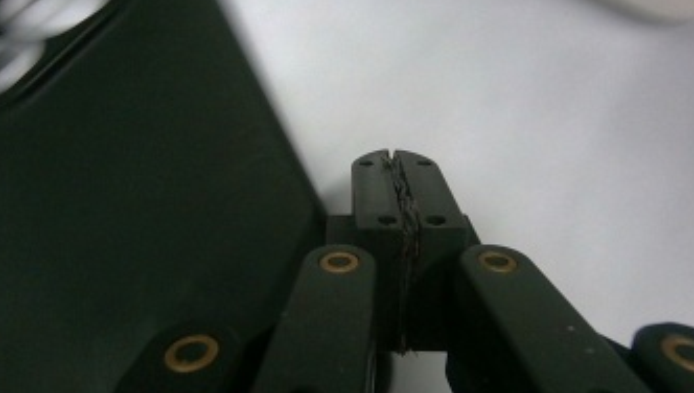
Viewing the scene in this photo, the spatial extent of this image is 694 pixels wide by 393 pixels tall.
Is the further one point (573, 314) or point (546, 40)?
point (546, 40)

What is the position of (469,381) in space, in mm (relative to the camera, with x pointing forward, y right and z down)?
(72, 19, 29)

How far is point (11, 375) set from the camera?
3.55 inches

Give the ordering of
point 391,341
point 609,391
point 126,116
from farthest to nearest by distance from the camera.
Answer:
1. point 126,116
2. point 391,341
3. point 609,391

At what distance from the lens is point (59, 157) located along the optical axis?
107 millimetres

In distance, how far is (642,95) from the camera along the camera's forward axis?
4.92 inches

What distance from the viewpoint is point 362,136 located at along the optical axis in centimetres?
12.1

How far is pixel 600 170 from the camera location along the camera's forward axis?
117 mm

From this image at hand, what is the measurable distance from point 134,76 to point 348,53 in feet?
0.192

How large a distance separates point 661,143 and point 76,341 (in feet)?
0.485

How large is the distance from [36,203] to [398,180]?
0.081 metres

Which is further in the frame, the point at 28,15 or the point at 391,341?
the point at 28,15

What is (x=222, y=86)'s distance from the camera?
0.375 ft

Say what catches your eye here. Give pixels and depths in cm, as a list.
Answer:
- case (116, 197): 10.2 cm

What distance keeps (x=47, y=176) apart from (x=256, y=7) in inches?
2.98

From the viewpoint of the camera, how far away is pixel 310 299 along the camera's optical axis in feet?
0.213

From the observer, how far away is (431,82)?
0.418ft

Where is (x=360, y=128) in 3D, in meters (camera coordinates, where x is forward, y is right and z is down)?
(0.123, 0.004, -0.018)
